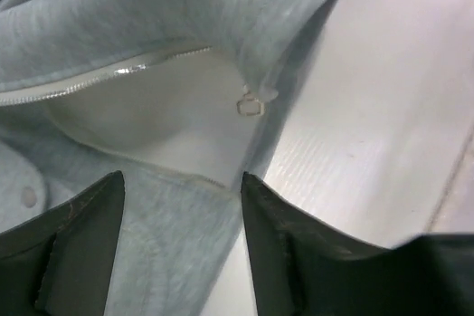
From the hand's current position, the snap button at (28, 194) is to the left.
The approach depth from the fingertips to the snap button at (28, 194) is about 6.2 centimetres.
